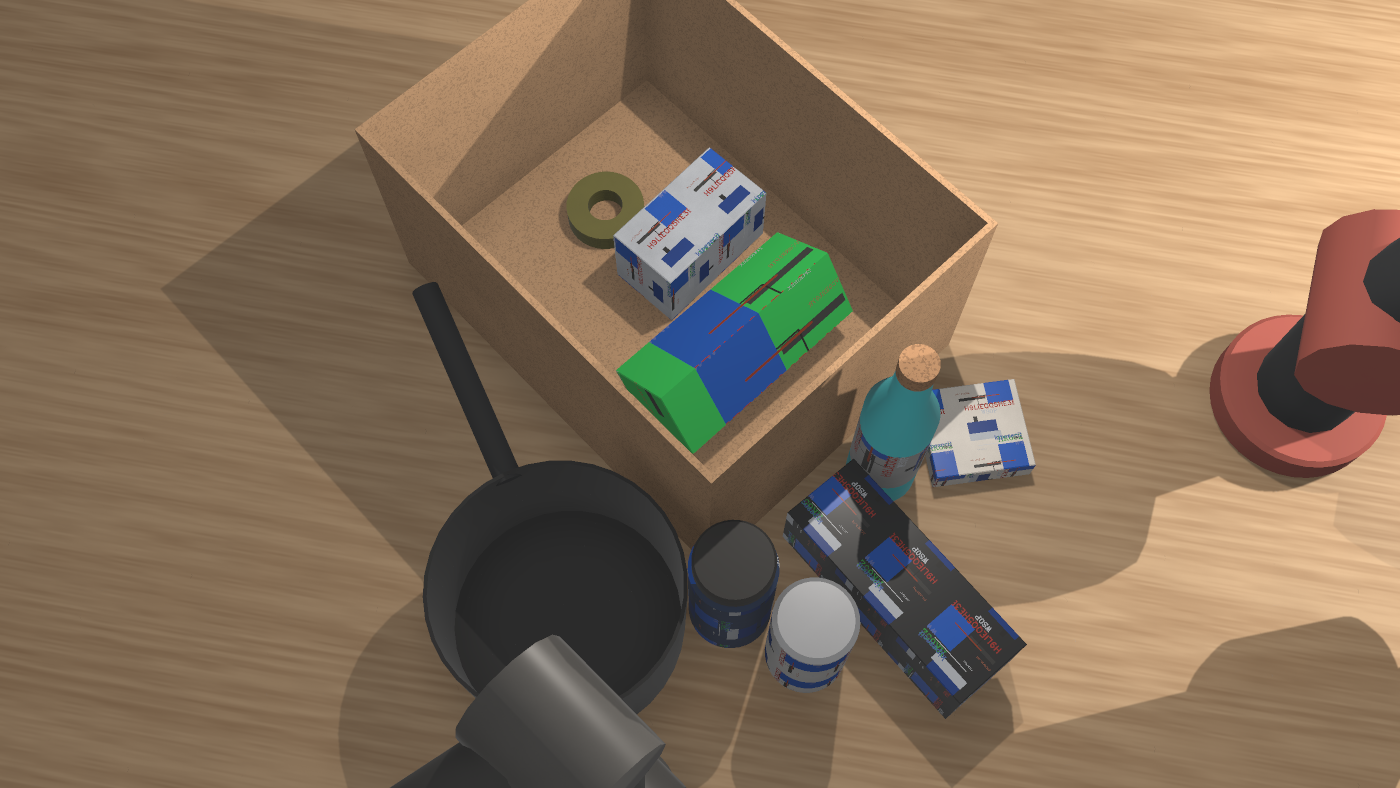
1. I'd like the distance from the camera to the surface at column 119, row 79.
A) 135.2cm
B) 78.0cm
A
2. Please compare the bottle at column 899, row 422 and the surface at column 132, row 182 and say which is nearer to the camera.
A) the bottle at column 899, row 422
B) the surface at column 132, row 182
A
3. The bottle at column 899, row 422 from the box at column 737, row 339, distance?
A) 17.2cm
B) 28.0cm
A
